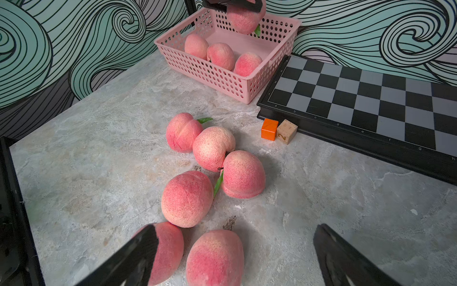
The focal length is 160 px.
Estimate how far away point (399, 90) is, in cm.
31.6
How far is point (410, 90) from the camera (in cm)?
31.2
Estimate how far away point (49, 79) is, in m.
0.47
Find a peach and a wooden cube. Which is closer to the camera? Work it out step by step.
Peach: pixel (215, 264), depth: about 19.1 cm
Wooden cube: pixel (286, 131), depth: about 31.2 cm
Depths: 19.1 < 31.2
Answer: peach
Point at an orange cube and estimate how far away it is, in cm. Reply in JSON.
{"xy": [270, 124], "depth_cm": 32.5}
